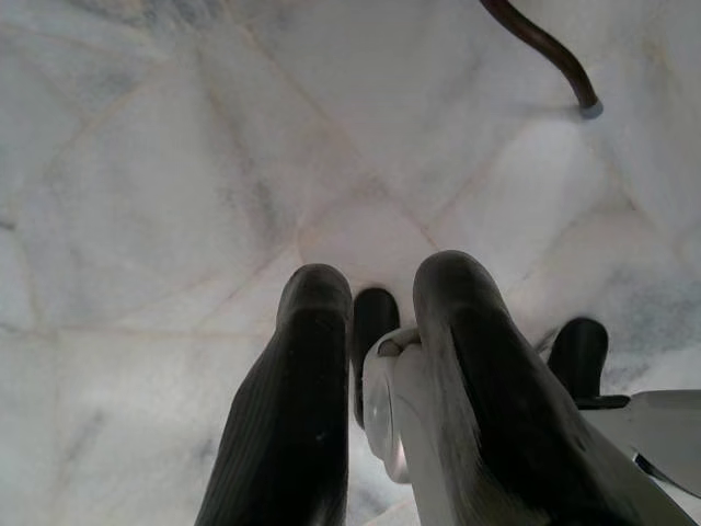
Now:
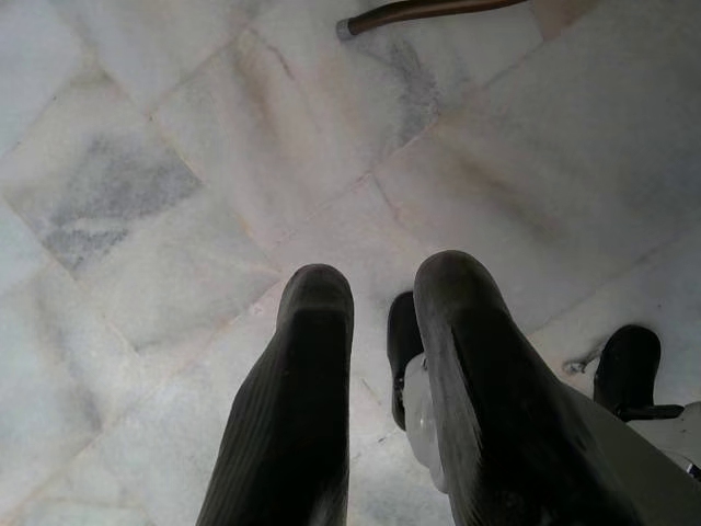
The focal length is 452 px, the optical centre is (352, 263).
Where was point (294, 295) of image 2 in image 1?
on the gripper
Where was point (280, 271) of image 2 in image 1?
hidden
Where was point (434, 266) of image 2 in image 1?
on the gripper
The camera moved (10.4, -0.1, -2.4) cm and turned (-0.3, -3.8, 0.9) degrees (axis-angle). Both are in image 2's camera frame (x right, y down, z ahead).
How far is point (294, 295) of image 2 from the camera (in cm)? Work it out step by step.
Match in image 1: it moves with the camera, so can't triangulate
Depth ≈ 8.9 cm
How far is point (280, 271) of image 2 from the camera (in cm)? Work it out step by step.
Match in image 1: hidden, so can't triangulate
Depth ≈ 65.6 cm
